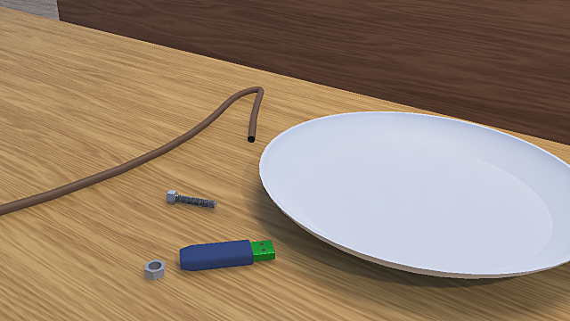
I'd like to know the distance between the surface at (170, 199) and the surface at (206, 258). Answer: 69 mm
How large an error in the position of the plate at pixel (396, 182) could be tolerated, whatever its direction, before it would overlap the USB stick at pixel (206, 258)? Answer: 16 mm
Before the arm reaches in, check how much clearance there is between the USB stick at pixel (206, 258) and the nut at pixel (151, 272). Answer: 8 mm
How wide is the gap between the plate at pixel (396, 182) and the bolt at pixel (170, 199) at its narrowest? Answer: 31 mm
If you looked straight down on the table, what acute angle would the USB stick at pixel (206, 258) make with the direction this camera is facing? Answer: 76°
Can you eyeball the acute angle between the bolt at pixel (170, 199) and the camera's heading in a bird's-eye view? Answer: 77°
